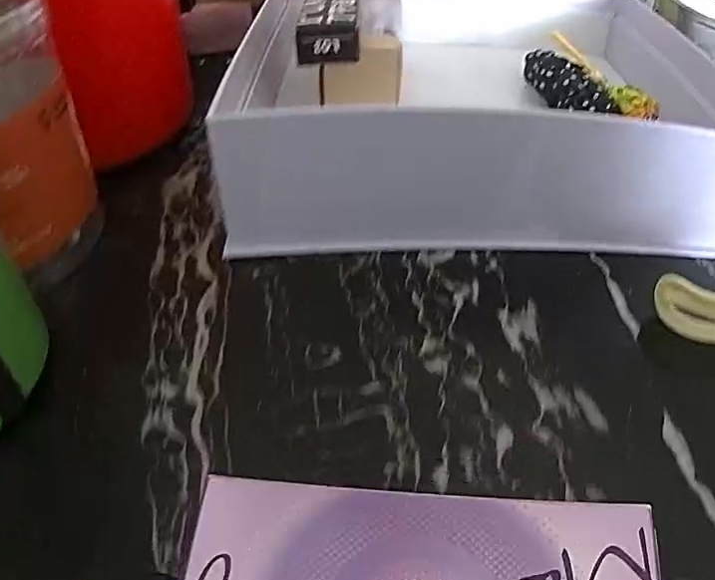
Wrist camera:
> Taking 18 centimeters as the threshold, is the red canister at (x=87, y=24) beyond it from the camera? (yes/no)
yes
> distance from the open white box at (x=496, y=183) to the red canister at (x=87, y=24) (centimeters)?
around 18.9 centimeters
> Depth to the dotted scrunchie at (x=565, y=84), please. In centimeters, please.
around 28.9 centimeters
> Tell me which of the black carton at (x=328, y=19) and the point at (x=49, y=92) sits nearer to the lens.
the point at (x=49, y=92)
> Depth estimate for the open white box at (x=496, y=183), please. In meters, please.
around 0.211 meters
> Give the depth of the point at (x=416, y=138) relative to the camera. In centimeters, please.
around 20.0 centimeters
